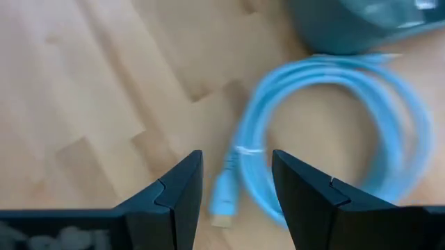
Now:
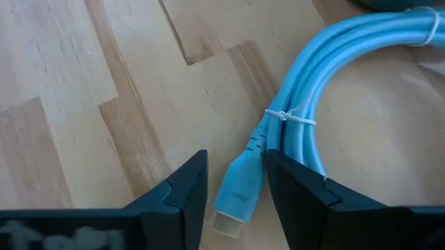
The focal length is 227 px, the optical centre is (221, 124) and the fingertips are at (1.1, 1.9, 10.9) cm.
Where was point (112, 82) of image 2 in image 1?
[140, 119]
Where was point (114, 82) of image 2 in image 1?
[141, 119]
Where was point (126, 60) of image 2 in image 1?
[147, 101]
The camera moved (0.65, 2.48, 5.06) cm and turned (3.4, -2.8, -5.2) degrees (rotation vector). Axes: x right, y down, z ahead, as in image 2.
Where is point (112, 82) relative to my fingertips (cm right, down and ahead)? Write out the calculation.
Same point in image 1: (140, 119)
Lens distortion: small
With the camera's turn undone = (140, 119) rotated by (-3.4, 2.8, 5.2) degrees = (152, 126)
Shift in y = 126 − 82 = 44 px
Pixels from centre = 126 − 124 = 2 px
Depth = (focal length × move down − pixels from centre × move ahead) ÷ shift = (227 × 2.48 − 2 × 5.06) ÷ 44 = (562.96 − 10.12) ÷ 44 = 552.84 ÷ 44 = 12.6 cm
Right of the camera = (x − centre x) × depth ÷ focal length = (112 − 221) × 12.6 ÷ 227 = -6.1 cm
Down from the camera = (y − centre y) × depth ÷ focal length = (82 − 124) × 12.6 ÷ 227 = -2.3 cm
From the fingertips = (right, down, depth) − fingertips = (-6.1, -2.3, 12.6) − (1.1, 1.9, 10.9) = (-7.2, -4.2, 1.7) cm
Between the fingers? no
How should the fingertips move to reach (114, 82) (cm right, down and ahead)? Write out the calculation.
Same point in image 1: (141, 119)
Lens distortion: small
With the camera's turn undone = (141, 119) rotated by (-3.4, 2.8, 5.2) degrees = (153, 126)
Shift in y = 126 − 82 = 44 px
Pixels from centre = 126 − 124 = 2 px
Depth = (focal length × move down − pixels from centre × move ahead) ÷ shift = (227 × 2.48 − 2 × 5.06) ÷ 44 = (562.96 − 10.12) ÷ 44 = 552.84 ÷ 44 = 12.6 cm
Right of the camera = (x − centre x) × depth ÷ focal length = (114 − 221) × 12.6 ÷ 227 = -5.9 cm
Down from the camera = (y − centre y) × depth ÷ focal length = (82 − 124) × 12.6 ÷ 227 = -2.3 cm
From the fingertips = (right, down, depth) − fingertips = (-5.9, -2.3, 12.6) − (1.1, 1.9, 10.9) = (-7.0, -4.2, 1.7) cm
Between the fingers? no
